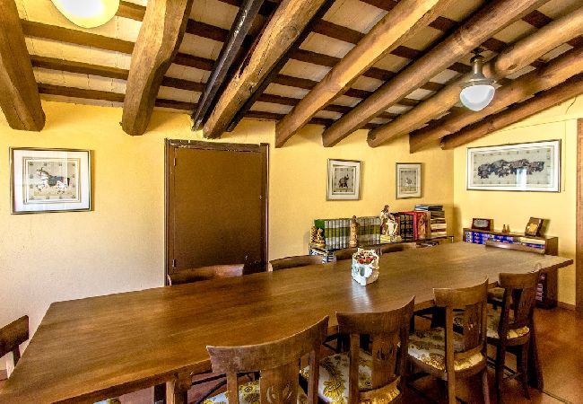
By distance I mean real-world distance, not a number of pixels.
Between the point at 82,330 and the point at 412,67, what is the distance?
9.30 ft

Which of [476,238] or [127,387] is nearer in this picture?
[127,387]

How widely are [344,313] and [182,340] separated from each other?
682 mm

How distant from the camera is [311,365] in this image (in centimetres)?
125

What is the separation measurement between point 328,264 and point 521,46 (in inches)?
89.3

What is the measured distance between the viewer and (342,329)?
1.33 m

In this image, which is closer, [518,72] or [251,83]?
[251,83]

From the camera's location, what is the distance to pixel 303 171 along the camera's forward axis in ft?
12.2

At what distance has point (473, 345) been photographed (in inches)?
70.2

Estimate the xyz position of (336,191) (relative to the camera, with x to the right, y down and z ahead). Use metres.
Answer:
(0.57, -0.13, 3.95)

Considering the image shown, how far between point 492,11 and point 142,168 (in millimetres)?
2936

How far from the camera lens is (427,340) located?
1.95 m

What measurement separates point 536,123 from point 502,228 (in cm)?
140

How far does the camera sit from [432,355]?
1800 mm

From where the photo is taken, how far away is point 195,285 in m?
2.02

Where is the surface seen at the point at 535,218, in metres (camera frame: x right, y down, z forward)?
(3.01, 0.20, 3.89)

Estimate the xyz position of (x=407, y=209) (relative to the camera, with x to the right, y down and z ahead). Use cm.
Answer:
(168, 11, 457)

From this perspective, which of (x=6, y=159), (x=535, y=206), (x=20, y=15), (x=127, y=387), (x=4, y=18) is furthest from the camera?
(x=535, y=206)

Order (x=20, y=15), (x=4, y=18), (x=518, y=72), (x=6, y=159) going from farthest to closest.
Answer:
(x=518, y=72) > (x=6, y=159) > (x=20, y=15) > (x=4, y=18)

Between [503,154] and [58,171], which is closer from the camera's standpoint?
[58,171]

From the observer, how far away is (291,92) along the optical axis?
2.96m

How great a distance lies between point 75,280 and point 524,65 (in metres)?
4.09

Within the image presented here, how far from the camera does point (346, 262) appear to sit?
8.61ft
